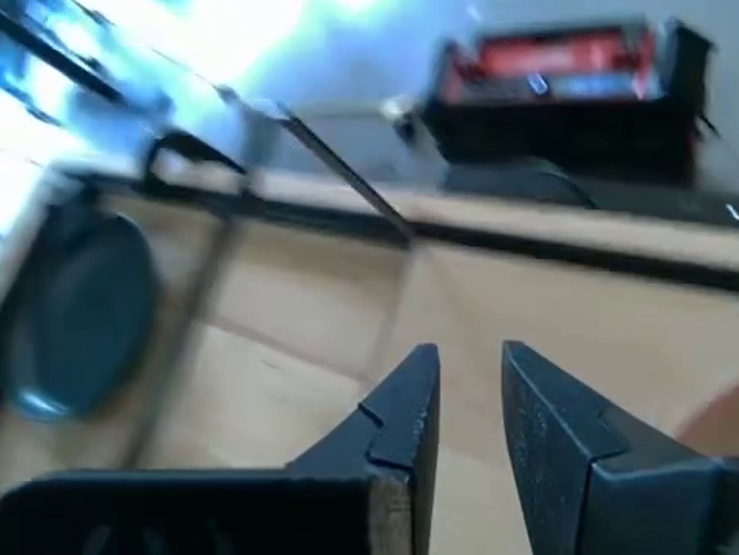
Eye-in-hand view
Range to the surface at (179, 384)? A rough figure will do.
17 inches or so.

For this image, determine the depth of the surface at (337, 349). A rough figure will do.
It's roughly 14 inches from the lens.

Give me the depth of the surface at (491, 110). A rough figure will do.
38 inches, roughly.

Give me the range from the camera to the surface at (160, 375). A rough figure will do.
18 inches from the camera.

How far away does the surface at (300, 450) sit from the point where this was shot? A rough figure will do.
I'd say 14 inches.

